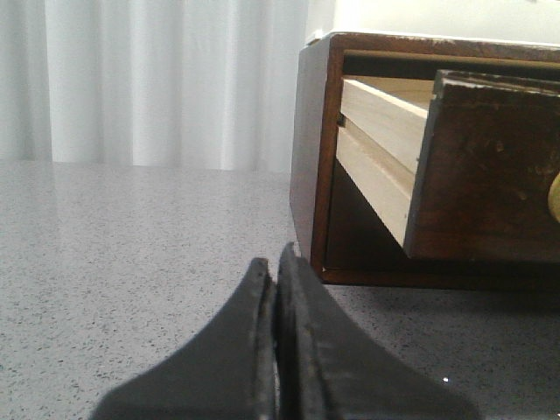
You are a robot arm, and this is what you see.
The photo places the point at (241,304) at a depth of nine centimetres.
Measured in 3D, the distance from the point at (12,351) to the point at (45,123) is fifty-nine centimetres.
As for the point at (150,329) and the point at (45,123), the farther away is the point at (45,123).
